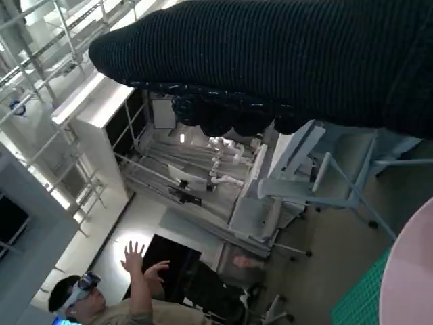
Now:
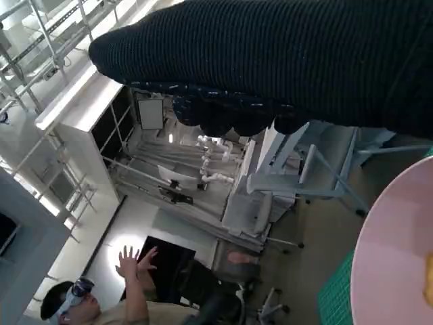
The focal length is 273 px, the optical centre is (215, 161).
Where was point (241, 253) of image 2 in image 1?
[246, 257]
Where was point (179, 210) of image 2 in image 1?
[187, 211]
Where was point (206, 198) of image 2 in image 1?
[215, 200]
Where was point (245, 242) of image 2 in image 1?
[251, 247]
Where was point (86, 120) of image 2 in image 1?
[100, 117]
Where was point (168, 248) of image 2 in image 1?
[173, 247]
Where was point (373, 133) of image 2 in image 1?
[391, 144]
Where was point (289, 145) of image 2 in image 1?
[302, 152]
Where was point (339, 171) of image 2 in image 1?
[354, 181]
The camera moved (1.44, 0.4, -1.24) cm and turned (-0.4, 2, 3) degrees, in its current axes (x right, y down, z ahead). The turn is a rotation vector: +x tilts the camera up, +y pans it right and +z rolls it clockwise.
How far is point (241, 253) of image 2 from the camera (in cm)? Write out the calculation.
Match in image 1: (246, 257)
Lens distortion: small
Corrected for the turn = (246, 257) rotated by (0.4, -2, -3) degrees = (241, 253)
Disparity in x = 241 − 241 = 0 px, too small to triangulate
Depth ≈ 411.6 cm
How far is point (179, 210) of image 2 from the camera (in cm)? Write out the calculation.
Match in image 1: (187, 211)
Lens distortion: small
Corrected for the turn = (187, 211) rotated by (0.4, -2, -3) degrees = (180, 211)
Disparity in x = 180 − 179 = 1 px, too small to triangulate
Depth ≈ 437.2 cm
